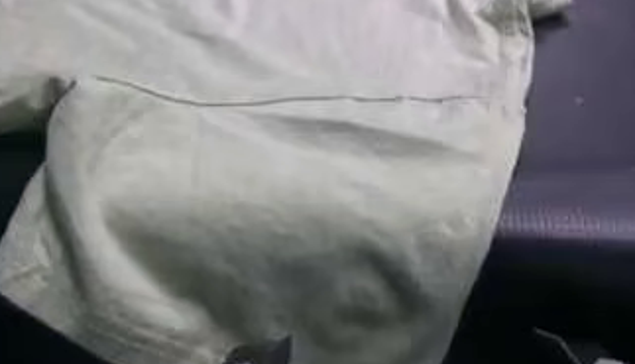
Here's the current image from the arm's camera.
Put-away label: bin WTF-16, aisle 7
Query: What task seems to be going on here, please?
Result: Handling a piece of clothing
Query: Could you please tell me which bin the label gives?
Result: The label gives bin WTF-16.
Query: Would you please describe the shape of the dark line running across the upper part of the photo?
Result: Long, thin and slightly wavy
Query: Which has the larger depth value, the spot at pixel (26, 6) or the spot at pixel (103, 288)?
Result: The spot at pixel (26, 6)
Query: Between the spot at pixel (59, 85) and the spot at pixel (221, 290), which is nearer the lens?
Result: The spot at pixel (221, 290)
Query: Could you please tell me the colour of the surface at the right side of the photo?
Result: The surface at the right is a dark purplish grey.
